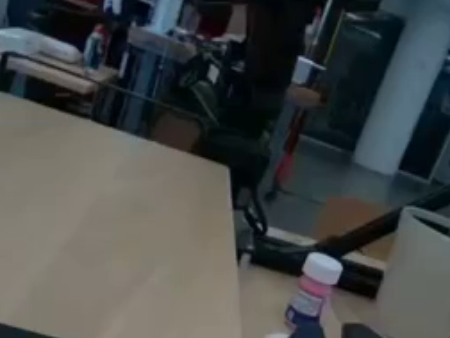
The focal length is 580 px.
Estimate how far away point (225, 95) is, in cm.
67.4
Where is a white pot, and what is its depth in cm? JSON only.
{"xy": [440, 269], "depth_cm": 64.2}
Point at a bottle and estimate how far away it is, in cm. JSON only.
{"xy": [322, 265], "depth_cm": 59.5}
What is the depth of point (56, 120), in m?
0.434
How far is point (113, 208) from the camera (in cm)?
30.5
